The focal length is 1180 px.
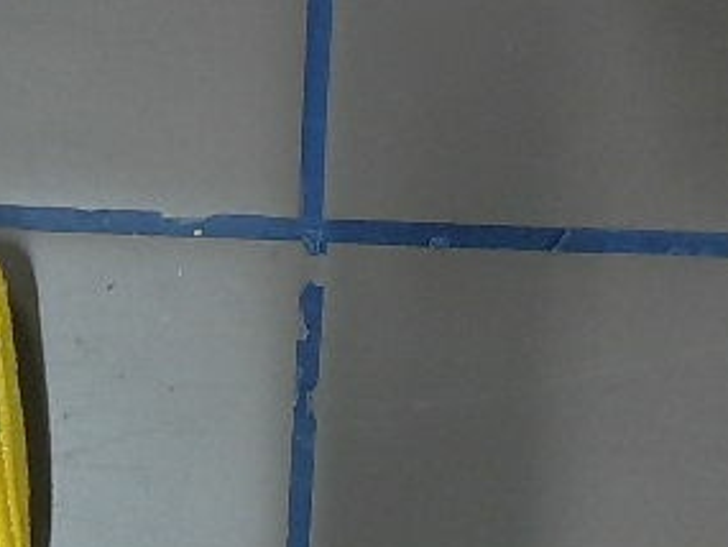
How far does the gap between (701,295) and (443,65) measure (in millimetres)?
144

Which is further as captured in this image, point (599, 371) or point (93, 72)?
point (599, 371)

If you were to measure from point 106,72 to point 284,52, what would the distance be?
72mm

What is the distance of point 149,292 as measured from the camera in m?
0.487

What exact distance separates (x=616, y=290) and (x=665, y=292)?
0.067ft

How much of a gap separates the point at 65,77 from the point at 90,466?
16.2 cm

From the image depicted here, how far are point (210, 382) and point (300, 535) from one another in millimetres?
77

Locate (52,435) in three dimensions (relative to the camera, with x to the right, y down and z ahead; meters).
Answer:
(-0.132, 0.068, 0.489)

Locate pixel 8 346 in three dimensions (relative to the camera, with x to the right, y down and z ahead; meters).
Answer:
(-0.140, 0.028, 0.455)

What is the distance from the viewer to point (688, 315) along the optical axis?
51.1cm

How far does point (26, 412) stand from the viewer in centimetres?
48.7

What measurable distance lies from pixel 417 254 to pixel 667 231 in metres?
0.103

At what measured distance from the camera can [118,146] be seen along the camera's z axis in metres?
0.480

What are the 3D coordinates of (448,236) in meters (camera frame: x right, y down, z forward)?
(0.034, -0.015, 0.498)

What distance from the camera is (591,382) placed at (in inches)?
20.07

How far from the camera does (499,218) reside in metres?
0.499

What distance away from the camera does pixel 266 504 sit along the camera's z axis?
19.73 inches

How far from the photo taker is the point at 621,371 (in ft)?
1.676

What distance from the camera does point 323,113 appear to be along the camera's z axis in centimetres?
48.8
